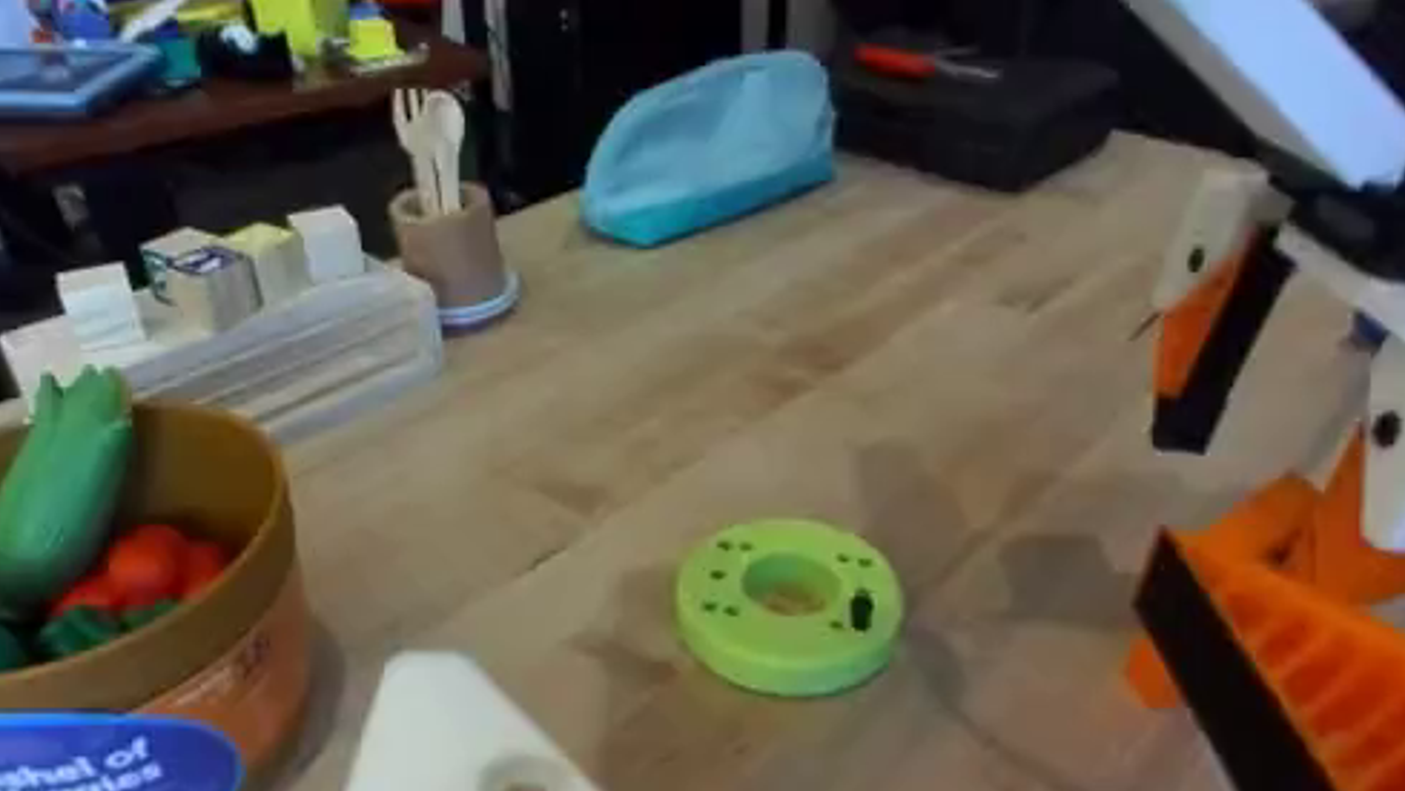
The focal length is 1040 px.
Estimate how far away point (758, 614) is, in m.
0.397
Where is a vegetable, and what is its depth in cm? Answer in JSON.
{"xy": [58, 497], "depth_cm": 34.6}
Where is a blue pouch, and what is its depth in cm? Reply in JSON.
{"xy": [712, 144], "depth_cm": 73.1}
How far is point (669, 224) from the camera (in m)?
0.717
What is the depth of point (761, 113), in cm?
74.7
